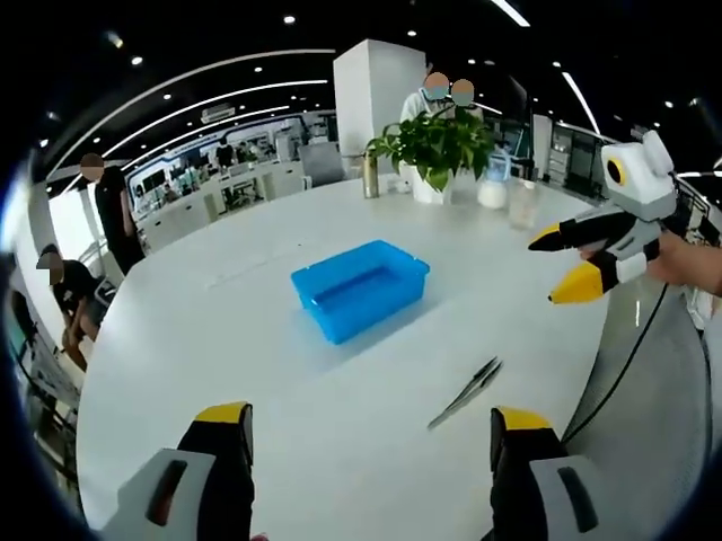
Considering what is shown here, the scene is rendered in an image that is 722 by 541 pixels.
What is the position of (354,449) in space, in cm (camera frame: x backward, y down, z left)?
(-19.0, 15.1, 1.8)

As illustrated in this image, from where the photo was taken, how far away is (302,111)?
3.978 metres

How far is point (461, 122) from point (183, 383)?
877 mm

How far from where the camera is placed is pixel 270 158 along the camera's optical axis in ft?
13.064

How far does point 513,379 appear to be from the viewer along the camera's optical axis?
0.231 meters

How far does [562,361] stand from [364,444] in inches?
10.65

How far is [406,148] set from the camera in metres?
0.607

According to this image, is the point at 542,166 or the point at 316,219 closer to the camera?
the point at 316,219

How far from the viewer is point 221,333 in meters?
0.319

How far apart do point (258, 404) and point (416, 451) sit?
0.179m

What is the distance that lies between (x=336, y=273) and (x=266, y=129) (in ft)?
17.820

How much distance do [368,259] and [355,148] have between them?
3103 millimetres

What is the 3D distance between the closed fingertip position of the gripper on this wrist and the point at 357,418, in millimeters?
125

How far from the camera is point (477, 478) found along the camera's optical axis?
0.151m

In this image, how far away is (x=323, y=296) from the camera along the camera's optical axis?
36.8cm

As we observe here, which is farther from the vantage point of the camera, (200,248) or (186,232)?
(186,232)

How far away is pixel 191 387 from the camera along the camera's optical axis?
23.6 centimetres

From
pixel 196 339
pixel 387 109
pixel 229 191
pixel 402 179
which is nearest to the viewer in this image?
pixel 196 339

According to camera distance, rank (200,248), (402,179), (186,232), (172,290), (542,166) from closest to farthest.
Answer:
(172,290) < (200,248) < (402,179) < (186,232) < (542,166)

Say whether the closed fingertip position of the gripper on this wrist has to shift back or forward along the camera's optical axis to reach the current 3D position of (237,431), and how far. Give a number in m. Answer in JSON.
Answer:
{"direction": "back", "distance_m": 0.045}

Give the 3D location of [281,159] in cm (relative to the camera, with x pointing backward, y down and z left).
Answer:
(-264.9, -174.7, 122.6)

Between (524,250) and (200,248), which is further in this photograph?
(200,248)

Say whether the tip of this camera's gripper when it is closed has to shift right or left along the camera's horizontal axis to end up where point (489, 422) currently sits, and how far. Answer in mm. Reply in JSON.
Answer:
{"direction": "right", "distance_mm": 115}

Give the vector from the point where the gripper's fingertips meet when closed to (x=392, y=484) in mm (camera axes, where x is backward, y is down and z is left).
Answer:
(-44, 114, -13)

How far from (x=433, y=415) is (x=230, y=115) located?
5824 mm

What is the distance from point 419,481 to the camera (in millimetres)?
159

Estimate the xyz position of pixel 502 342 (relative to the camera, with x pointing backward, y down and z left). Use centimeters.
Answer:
(-27.8, 6.8, -17.1)
